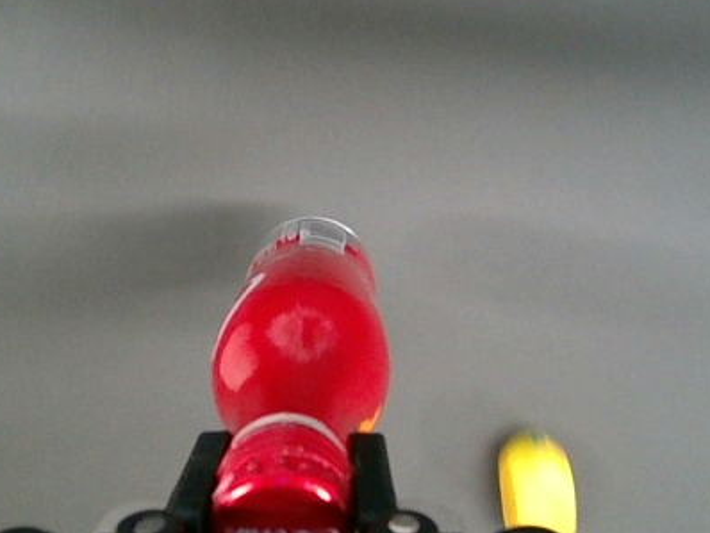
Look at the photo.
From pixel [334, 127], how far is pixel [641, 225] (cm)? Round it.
Approximately 20 cm.
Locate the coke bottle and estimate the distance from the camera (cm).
[302, 352], 17 cm
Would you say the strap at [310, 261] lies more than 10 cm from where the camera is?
Strap not found.
